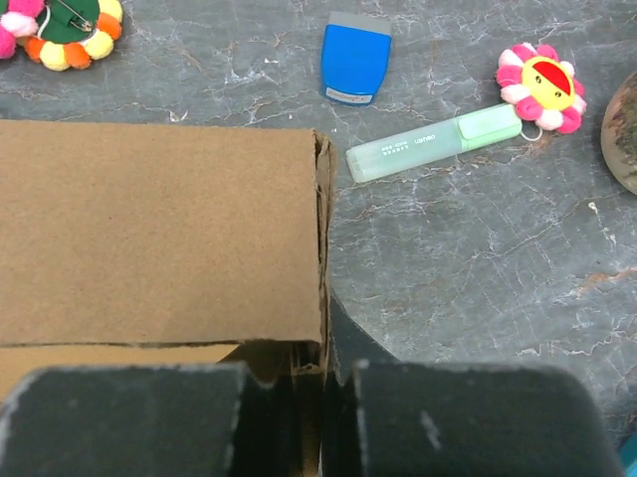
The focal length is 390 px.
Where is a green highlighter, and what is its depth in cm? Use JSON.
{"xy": [433, 144], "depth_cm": 24.5}
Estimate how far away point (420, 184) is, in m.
0.255
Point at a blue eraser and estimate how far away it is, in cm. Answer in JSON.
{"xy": [355, 62], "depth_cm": 24.2}
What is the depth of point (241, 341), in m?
0.082
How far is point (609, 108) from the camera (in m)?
0.243
